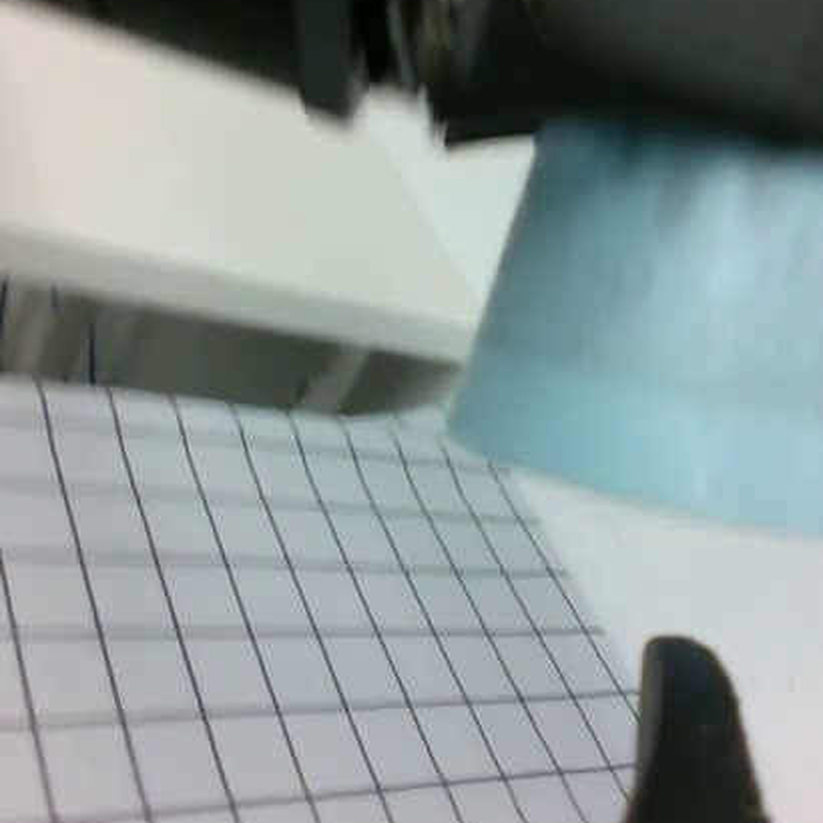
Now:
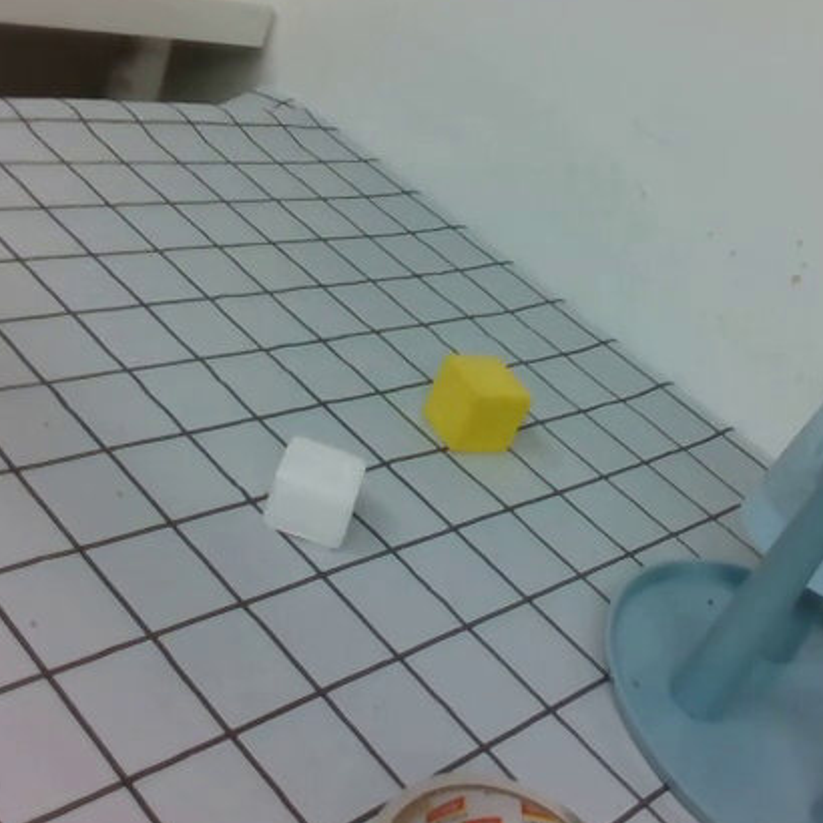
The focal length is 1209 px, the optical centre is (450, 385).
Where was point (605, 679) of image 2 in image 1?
out of view
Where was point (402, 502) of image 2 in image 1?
out of view
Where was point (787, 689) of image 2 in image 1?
out of view
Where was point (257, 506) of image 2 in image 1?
out of view
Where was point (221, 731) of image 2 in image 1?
out of view
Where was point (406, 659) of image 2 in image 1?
out of view
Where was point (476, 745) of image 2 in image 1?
out of view
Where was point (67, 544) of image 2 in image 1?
out of view
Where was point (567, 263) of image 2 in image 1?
hidden
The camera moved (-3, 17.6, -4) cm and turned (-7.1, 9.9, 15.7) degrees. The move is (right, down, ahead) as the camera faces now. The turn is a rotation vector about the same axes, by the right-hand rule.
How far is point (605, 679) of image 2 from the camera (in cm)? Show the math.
Same point in image 1: out of view, so can't triangulate
Estimated depth ≈ 44.1 cm
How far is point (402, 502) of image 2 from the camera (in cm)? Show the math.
Same point in image 1: out of view, so can't triangulate
Estimated depth ≈ 48.7 cm
